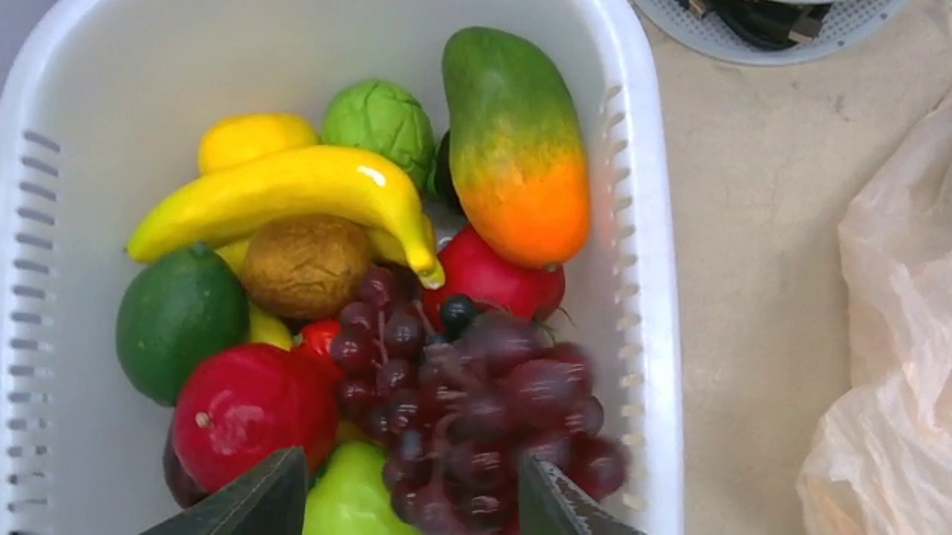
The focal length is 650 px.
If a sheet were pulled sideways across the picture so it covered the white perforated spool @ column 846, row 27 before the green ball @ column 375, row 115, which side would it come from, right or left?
right
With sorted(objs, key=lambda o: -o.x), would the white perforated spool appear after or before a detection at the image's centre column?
before
